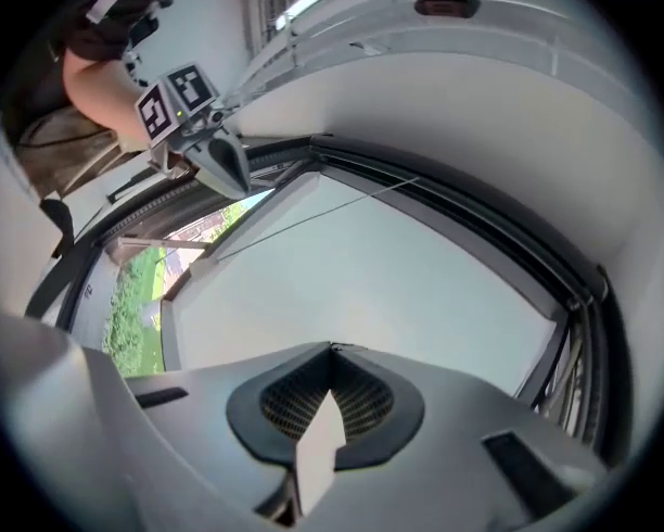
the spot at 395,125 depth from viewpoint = 34.8 cm
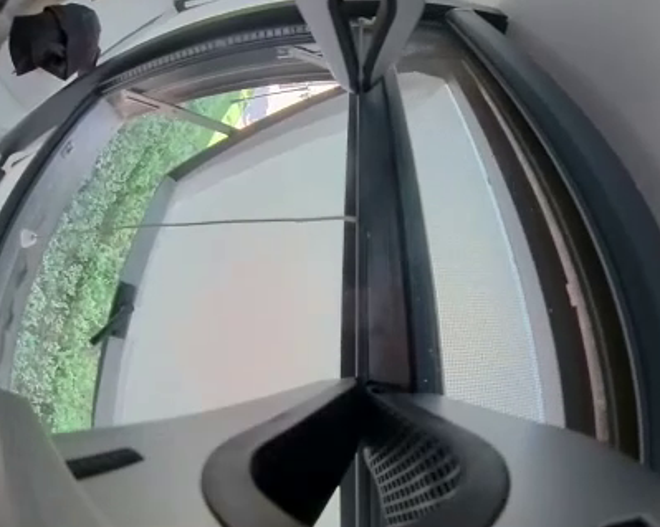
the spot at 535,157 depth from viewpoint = 14.2 cm
